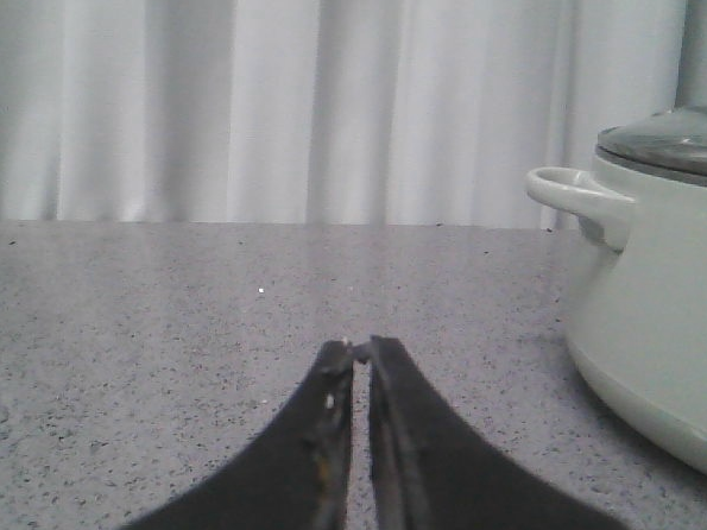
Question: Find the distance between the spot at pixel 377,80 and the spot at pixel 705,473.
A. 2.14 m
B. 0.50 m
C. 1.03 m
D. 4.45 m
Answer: B

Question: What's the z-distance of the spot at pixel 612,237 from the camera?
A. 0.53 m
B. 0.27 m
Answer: B

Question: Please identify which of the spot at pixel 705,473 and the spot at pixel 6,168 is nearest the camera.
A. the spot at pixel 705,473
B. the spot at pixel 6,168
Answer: A

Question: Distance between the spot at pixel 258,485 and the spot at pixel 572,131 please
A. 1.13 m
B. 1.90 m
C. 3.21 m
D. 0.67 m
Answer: D

